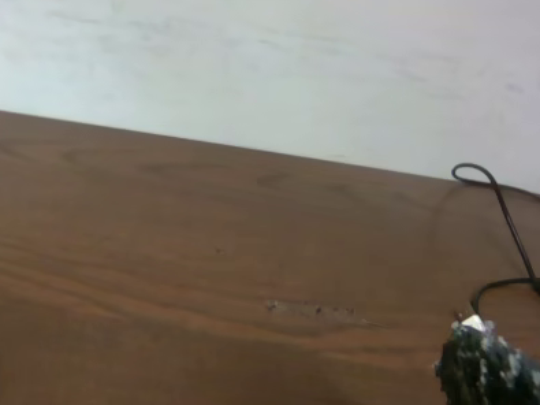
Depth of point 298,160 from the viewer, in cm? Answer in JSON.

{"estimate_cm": 60}

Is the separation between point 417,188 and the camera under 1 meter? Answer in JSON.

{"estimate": true}

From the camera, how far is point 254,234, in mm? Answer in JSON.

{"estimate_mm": 437}

